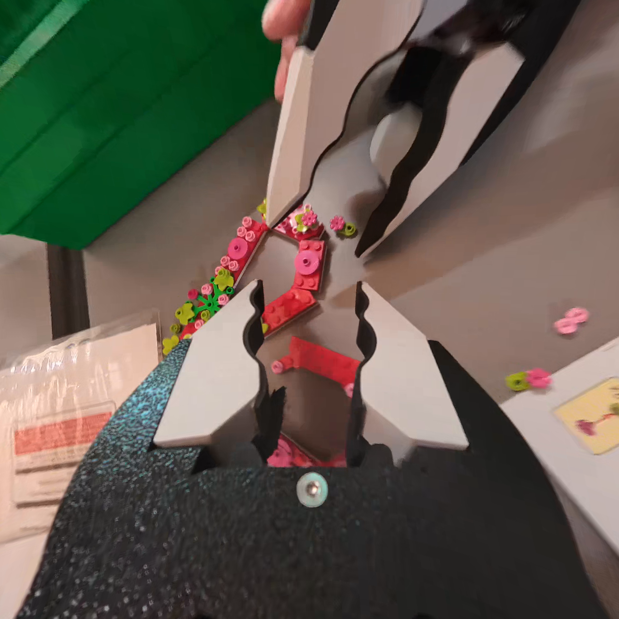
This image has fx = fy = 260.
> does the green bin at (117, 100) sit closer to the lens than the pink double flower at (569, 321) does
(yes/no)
No
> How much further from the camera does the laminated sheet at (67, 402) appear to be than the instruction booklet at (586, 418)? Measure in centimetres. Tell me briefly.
I'd say 9.5 cm.
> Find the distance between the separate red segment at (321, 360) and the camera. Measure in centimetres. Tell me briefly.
It's roughly 15.5 cm from the lens.
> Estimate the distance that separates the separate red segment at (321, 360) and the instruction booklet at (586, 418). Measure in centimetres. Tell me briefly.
I'd say 13.0 cm.
